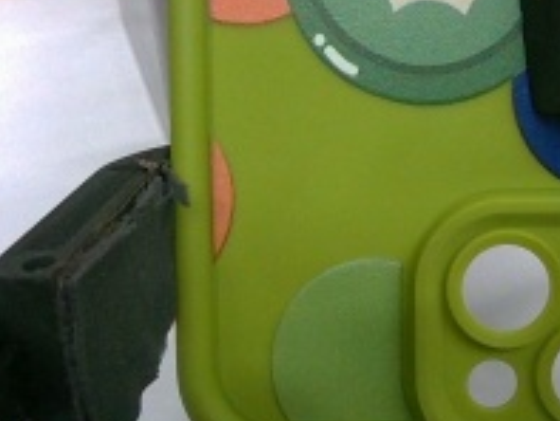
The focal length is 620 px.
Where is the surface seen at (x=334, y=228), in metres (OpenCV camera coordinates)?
(0.007, 0.002, 0.083)

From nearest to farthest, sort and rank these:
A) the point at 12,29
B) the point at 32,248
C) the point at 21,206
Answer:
the point at 32,248 → the point at 21,206 → the point at 12,29

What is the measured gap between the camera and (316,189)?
0.083m

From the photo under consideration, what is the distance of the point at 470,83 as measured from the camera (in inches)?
3.09

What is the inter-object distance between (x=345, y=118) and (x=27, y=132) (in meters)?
0.235

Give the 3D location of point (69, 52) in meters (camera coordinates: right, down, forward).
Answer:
(-0.104, -0.080, 0.324)

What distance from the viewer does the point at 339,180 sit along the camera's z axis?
82 millimetres

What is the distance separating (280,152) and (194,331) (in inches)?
1.02

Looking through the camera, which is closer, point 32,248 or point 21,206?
point 32,248

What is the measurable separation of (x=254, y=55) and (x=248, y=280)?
30 millimetres

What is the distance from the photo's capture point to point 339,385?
84 mm

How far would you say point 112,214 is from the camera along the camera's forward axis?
76 millimetres

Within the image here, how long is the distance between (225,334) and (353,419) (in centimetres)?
2.1

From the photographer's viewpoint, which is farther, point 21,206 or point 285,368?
point 21,206

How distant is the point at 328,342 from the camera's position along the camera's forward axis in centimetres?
8.3

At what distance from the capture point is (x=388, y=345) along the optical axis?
0.272 ft

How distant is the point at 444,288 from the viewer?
8.0cm

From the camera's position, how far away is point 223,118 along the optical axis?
84 mm

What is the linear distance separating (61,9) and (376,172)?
1.044 feet

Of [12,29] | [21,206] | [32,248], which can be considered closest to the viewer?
[32,248]

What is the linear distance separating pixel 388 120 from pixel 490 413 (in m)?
0.041

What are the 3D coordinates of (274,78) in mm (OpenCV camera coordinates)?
(-1, -18, 83)

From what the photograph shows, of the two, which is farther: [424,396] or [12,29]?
[12,29]
